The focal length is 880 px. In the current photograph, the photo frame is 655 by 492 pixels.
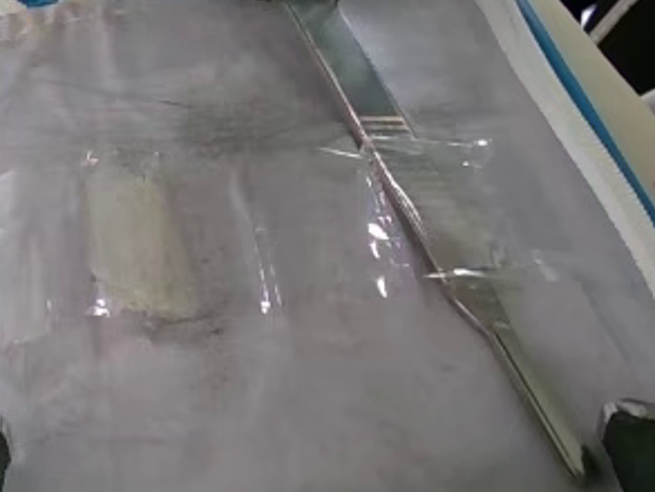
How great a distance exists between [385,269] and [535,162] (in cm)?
3.3

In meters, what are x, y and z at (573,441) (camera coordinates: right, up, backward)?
(0.028, -0.023, -0.103)

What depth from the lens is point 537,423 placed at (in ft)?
0.342

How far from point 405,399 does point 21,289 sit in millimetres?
52

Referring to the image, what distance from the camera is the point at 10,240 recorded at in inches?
4.68

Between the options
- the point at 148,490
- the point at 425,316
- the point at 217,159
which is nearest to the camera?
the point at 148,490

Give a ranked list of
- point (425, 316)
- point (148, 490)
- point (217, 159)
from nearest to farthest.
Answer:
point (148, 490) < point (425, 316) < point (217, 159)

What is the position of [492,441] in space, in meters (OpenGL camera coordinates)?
(0.019, -0.023, -0.102)

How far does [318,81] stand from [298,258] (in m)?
0.042

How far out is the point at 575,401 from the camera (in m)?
0.107

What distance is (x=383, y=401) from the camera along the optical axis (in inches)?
4.13

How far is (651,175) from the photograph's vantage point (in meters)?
0.145

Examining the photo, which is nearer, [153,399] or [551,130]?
[153,399]

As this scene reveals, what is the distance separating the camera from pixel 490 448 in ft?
0.333

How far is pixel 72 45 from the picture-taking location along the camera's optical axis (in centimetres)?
15.7

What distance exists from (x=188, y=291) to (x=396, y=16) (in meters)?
0.077

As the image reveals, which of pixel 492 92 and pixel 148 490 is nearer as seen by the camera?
pixel 148 490

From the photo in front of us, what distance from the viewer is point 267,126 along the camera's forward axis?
0.142 metres

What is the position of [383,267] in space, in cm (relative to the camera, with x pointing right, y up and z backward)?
(0.7, -0.3, -12.1)

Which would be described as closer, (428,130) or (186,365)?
(186,365)

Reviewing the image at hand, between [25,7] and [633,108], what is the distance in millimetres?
111

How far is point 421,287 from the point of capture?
0.389ft

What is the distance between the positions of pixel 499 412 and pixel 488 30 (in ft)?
0.276
